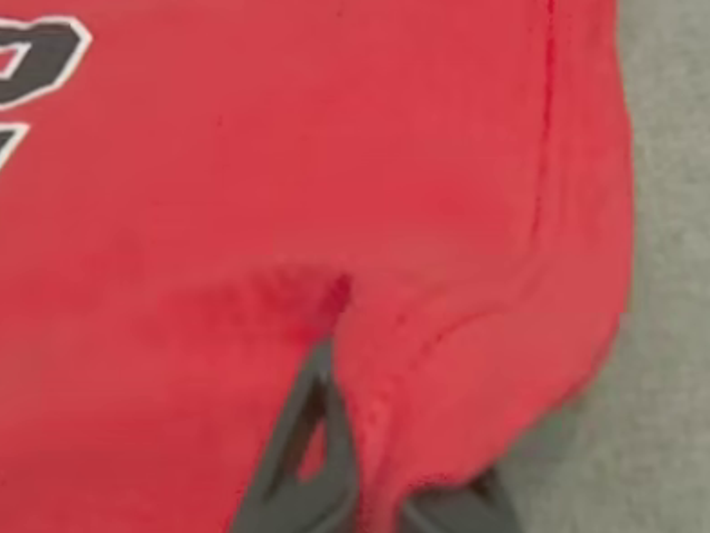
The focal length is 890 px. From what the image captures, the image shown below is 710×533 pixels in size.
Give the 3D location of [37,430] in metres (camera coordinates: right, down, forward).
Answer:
(-0.050, 0.026, 0.139)

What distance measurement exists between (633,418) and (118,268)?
0.098 m

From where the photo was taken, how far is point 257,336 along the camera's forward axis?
14.5cm

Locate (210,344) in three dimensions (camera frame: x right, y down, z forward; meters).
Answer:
(-0.024, 0.013, 0.148)

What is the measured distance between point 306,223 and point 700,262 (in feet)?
0.243

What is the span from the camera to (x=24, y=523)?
0.130 m

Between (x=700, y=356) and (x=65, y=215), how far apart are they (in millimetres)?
126

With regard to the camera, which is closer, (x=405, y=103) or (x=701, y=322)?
(x=701, y=322)

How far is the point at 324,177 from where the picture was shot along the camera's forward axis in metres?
0.178

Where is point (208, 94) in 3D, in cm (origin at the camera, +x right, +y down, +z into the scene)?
(-3.3, -3.9, 20.4)

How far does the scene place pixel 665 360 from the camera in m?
0.151

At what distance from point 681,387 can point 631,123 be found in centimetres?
6.5

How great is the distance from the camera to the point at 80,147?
0.199m

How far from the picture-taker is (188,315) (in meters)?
0.153

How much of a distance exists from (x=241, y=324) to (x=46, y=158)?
77mm

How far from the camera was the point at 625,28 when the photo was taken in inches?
8.25

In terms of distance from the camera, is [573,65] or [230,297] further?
[573,65]

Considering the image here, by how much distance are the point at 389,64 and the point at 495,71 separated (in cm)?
2.4

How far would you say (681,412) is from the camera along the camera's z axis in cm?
14.4

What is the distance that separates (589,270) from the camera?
6.03 inches
